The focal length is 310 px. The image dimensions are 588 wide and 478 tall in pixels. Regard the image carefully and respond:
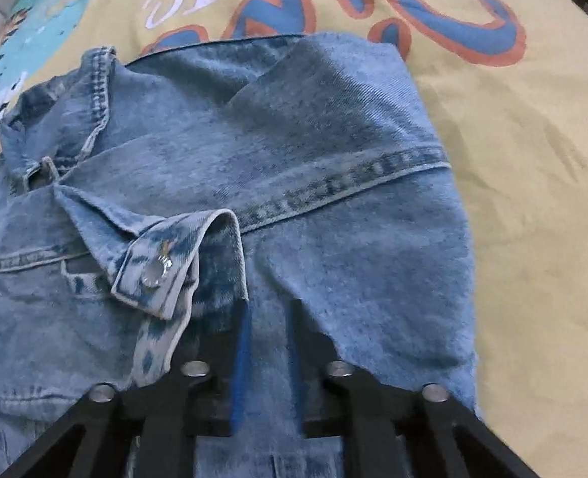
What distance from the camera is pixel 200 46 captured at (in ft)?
0.631

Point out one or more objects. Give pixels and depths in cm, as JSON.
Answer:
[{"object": "sleeve cuff", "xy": [171, 265], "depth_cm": 13.6}, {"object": "collar", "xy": [90, 103], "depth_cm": 19.8}]

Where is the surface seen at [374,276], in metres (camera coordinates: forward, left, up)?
(0.133, -0.035, -0.016)

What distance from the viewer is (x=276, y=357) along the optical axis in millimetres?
133

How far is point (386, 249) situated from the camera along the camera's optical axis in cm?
13.2

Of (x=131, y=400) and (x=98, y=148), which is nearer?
(x=131, y=400)

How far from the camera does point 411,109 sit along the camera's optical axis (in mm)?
140

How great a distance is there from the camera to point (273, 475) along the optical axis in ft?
0.400

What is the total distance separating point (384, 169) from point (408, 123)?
2.8 cm

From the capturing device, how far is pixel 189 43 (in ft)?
0.731

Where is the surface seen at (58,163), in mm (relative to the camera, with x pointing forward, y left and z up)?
(193, 190, 60)

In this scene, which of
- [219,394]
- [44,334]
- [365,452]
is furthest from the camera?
[44,334]

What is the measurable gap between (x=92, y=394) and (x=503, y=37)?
316mm

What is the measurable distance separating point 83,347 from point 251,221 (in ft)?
0.419

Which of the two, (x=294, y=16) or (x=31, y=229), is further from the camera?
(x=294, y=16)

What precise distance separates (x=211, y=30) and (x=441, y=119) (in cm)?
20.7

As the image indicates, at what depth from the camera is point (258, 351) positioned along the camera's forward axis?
135 millimetres

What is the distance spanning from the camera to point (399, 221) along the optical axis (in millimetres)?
132
